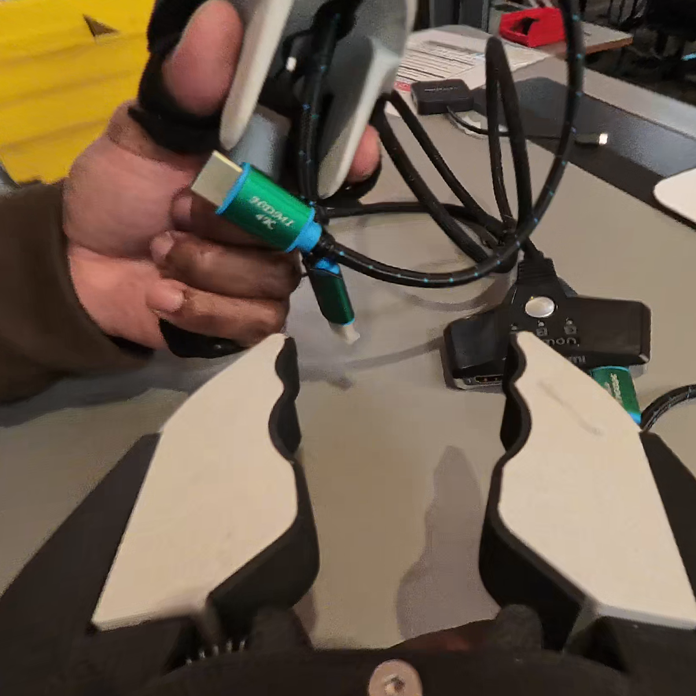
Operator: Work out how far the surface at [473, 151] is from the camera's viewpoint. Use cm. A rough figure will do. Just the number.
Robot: 42
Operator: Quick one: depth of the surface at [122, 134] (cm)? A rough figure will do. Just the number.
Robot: 19
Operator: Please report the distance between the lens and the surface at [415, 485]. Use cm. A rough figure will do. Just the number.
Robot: 20
